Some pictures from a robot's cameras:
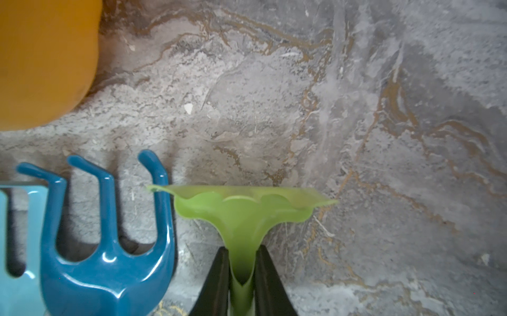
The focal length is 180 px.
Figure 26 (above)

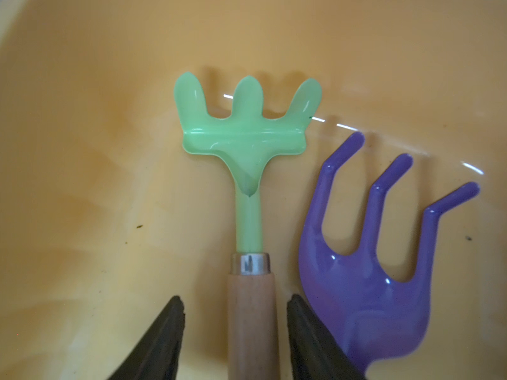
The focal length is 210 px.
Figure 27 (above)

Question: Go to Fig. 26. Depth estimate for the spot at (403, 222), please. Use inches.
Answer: 4.3

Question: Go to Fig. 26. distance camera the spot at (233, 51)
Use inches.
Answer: 4.1

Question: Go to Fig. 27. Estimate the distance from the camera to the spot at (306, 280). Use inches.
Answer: 4.2

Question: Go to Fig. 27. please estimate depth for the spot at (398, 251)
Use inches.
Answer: 4.9

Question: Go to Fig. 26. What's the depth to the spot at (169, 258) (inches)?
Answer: 4.1

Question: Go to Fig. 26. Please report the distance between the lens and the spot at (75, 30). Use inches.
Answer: 3.2

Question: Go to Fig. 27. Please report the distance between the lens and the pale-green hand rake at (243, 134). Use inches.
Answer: 4.5

